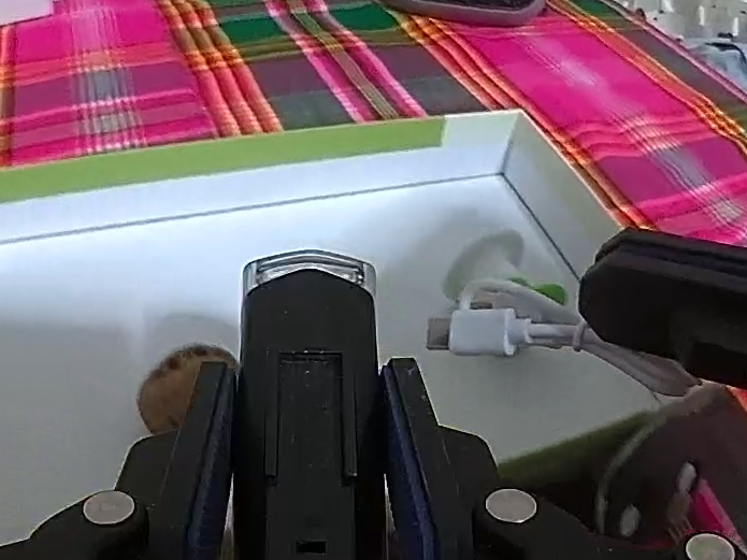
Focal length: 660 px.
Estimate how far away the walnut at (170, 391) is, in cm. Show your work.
True size ~ 3.0 cm
Endpoints: (143, 422), (212, 345)
Size in pixels = sqrt((212 - 143)**2 + (422 - 345)**2) = 103 px
Depth = focal length * true size / size in pixels = 660 * 3.0 / 103 = 19.2 cm
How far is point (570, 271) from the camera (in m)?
0.250
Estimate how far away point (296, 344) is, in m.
0.115
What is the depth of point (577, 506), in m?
0.175
